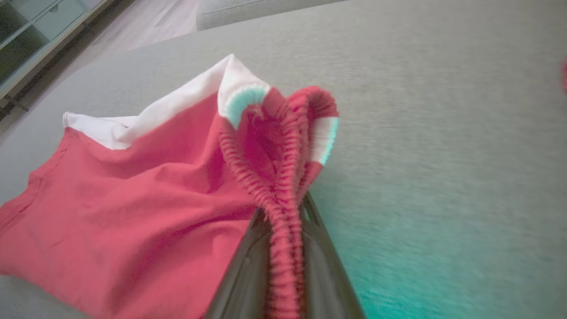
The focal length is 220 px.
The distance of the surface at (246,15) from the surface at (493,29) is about 0.418 m.
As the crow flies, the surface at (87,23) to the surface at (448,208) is 2.827 m.
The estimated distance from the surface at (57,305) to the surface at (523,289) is 0.275 m.
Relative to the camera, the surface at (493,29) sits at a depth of 0.152 m.
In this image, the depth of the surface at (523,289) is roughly 0.082 m.
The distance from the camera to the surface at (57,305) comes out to 0.149 m.
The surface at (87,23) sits 1.805 m from the camera.
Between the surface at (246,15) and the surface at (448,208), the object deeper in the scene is the surface at (246,15).
